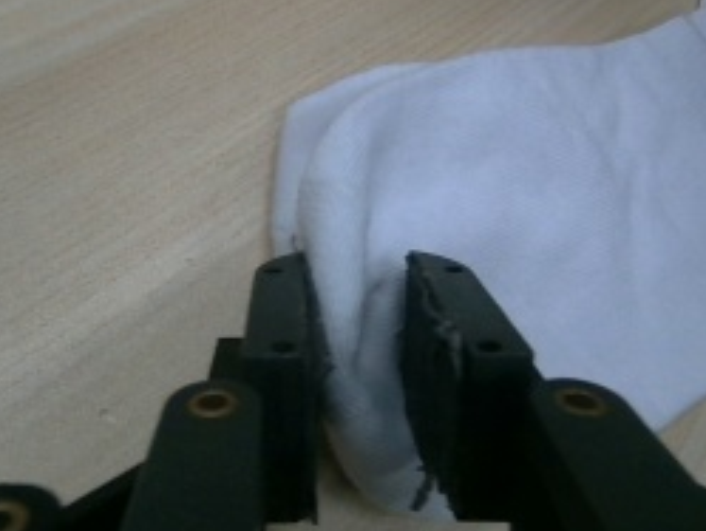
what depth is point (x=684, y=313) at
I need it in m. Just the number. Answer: 0.134
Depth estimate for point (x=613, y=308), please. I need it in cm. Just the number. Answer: 12.6
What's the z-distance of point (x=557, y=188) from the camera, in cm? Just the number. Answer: 13.4
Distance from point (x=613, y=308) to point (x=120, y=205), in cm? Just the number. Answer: 9.8
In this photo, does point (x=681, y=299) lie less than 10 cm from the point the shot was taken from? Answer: no
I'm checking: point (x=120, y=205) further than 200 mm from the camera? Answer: no
